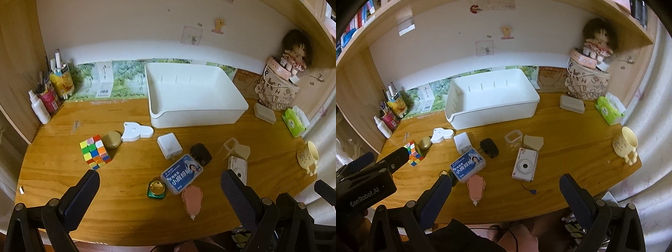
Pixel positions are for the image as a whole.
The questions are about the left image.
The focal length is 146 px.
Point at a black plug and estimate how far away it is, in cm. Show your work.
Position in the image: (201, 154)
Edges: (192, 145), (209, 162)
Size in the image = sqrt((209 - 192)^2 + (162 - 145)^2) = 24 px
Actual size: about 6.2 cm
Depth = focal length * actual size / size in the image = 146 * 6.2 / 24 = 37.7 cm
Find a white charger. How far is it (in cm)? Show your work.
Position in the image: (169, 145)
Edges: (163, 134), (175, 156)
Size in the image = sqrt((175 - 163)^2 + (156 - 134)^2) = 25 px
Actual size: about 6.2 cm
Depth = focal length * actual size / size in the image = 146 * 6.2 / 25 = 36.2 cm
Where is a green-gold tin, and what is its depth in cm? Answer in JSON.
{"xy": [156, 189], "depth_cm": 27.8}
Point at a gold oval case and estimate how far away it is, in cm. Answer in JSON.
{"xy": [112, 139], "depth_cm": 36.4}
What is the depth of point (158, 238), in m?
0.245
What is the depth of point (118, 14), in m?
0.340
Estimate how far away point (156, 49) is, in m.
0.460
